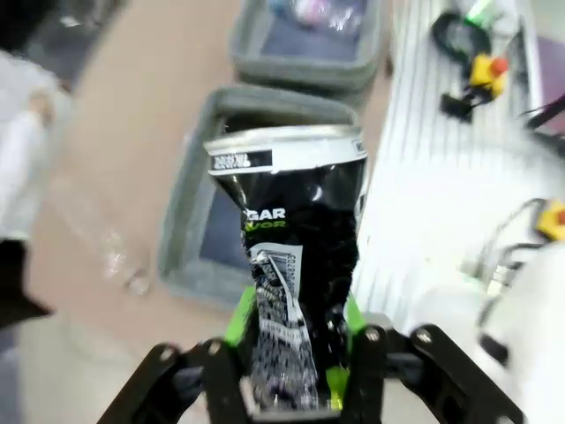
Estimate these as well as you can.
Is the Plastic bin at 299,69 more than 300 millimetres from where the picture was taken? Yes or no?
Yes
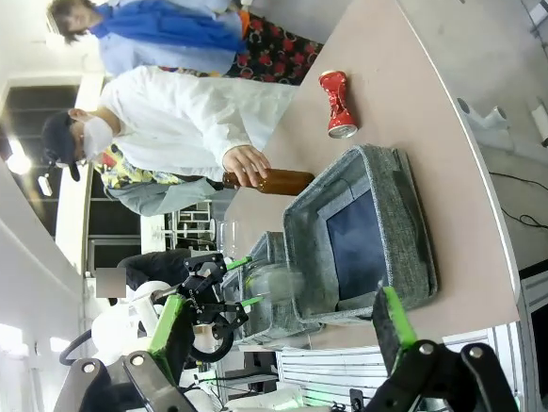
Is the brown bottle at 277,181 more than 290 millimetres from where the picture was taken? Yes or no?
Yes
